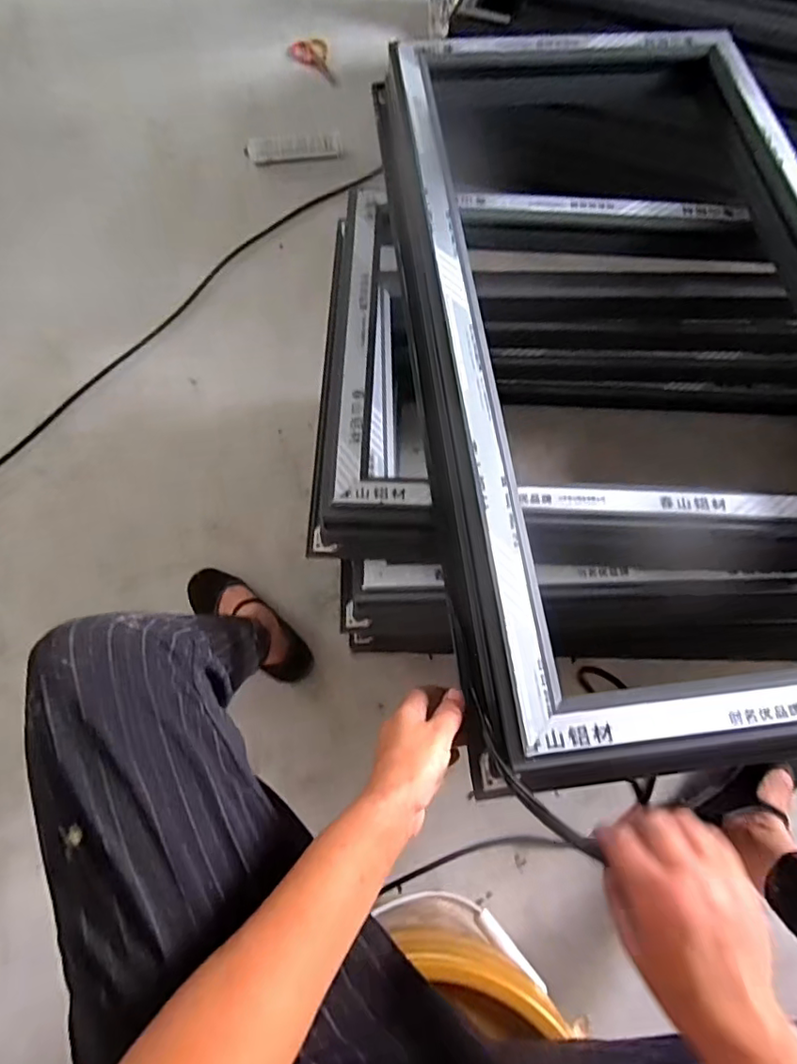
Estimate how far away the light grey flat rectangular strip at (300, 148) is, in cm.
132.1
